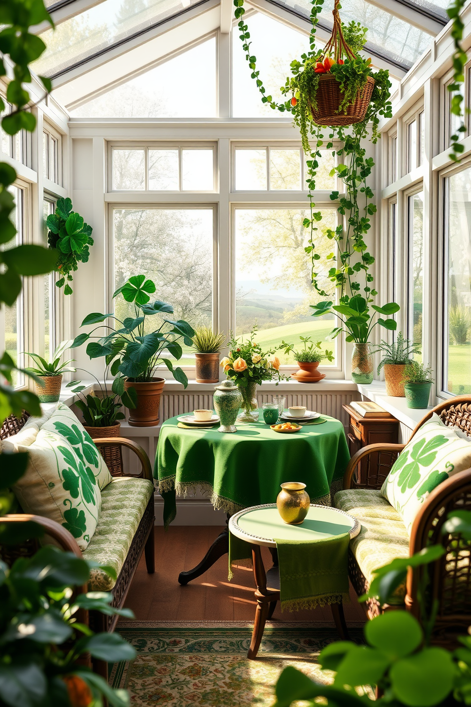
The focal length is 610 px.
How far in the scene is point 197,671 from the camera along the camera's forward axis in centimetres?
242

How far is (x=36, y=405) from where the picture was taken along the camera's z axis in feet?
2.24

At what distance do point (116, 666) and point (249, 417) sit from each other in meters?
1.48

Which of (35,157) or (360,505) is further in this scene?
(35,157)

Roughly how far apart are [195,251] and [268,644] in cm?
288

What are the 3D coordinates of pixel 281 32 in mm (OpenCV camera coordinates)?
(336, -2327, 4414)

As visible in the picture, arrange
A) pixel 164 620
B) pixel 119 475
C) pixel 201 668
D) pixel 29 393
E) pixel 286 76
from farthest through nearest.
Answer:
pixel 286 76
pixel 119 475
pixel 164 620
pixel 201 668
pixel 29 393

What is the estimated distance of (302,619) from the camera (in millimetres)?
2902

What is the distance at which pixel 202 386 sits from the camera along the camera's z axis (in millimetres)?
4371

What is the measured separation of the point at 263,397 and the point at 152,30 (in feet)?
8.81

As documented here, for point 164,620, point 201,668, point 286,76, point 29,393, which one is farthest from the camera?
point 286,76

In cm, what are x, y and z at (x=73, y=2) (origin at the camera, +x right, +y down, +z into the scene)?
(-92, -198, 343)

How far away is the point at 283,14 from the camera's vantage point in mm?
4305

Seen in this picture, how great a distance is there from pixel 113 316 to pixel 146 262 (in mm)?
498

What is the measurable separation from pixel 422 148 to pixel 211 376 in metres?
2.06

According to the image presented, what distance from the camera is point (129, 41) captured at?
4.18m

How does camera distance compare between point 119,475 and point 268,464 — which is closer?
point 268,464

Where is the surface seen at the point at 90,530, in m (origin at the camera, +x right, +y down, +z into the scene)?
(-0.56, 0.68, 2.36)

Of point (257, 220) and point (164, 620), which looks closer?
point (164, 620)

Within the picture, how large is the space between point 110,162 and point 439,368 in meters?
2.84

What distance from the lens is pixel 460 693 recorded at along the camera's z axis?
650mm

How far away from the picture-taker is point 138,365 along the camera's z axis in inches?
149

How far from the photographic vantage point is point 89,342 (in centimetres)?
414
